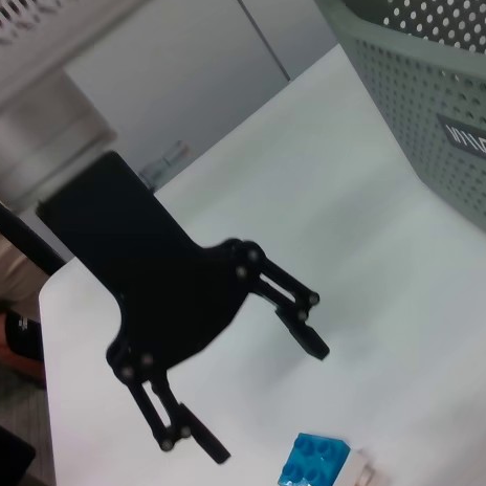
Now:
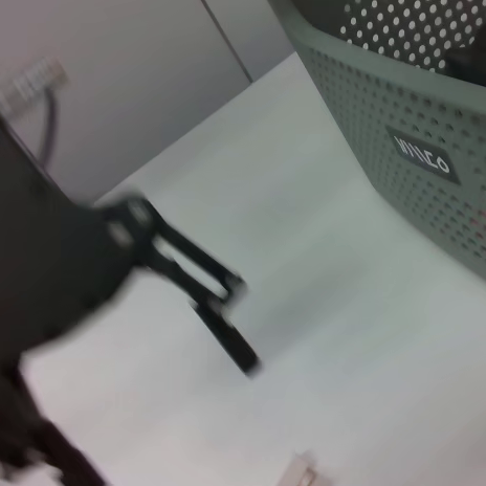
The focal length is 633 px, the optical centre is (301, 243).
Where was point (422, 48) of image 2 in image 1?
[467, 36]
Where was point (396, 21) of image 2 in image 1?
[440, 10]
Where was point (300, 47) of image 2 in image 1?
[344, 38]
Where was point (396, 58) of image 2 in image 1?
[444, 45]
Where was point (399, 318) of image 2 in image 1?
[454, 312]
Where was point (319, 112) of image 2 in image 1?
[361, 107]
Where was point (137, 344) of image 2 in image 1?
hidden
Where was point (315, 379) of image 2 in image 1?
[369, 375]
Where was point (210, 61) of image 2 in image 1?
[248, 61]
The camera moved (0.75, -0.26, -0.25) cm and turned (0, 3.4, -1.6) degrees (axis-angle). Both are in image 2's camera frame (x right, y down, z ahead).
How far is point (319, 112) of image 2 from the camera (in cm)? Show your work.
Same point in image 1: (361, 107)
Lens distortion: small
With the camera's turn undone = (361, 107) rotated by (0, -3.4, 1.6) degrees = (327, 109)
Shift in x = 327 - 319 = 8 px, too small to triangulate
Depth by eye ≈ 61.3 cm
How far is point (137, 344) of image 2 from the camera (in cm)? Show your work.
Same point in image 1: hidden, so can't triangulate
Depth by eye ≈ 49.7 cm
